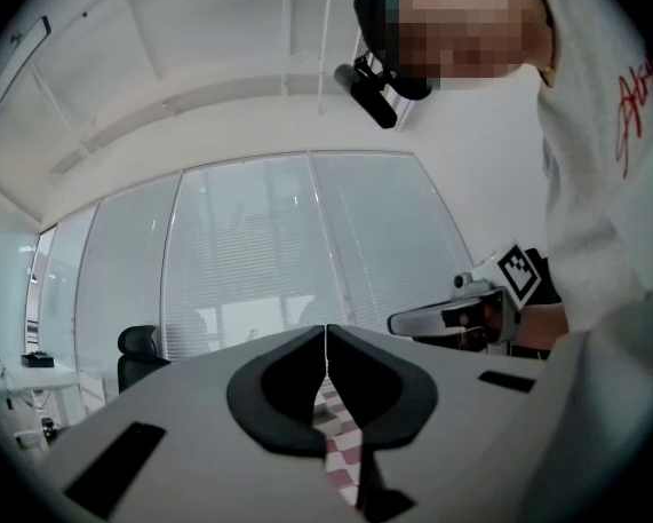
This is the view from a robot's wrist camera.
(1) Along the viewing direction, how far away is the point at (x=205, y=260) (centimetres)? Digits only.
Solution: 93.1
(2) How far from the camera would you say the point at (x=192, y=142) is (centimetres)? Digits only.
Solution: 117.9
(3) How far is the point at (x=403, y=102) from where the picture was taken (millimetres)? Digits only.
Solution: 1273
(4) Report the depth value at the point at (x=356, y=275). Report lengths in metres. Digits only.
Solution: 1.028
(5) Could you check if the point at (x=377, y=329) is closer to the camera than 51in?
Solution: yes
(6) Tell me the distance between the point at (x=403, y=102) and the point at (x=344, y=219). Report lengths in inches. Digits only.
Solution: 59.8
